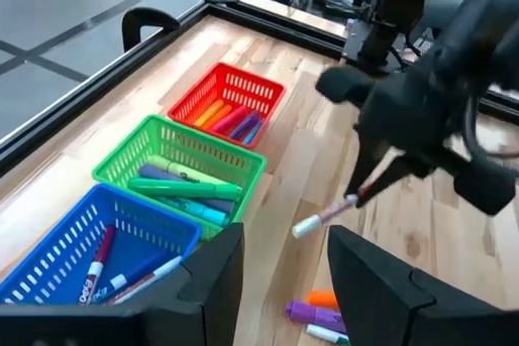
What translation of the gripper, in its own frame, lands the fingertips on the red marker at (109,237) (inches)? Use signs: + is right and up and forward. [-6.4, -4.2, 7.5]
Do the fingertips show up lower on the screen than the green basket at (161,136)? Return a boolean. True
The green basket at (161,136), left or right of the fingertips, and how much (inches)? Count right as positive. -5.3
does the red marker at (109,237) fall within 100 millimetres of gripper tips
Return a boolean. False
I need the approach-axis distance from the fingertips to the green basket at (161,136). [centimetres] 29.8
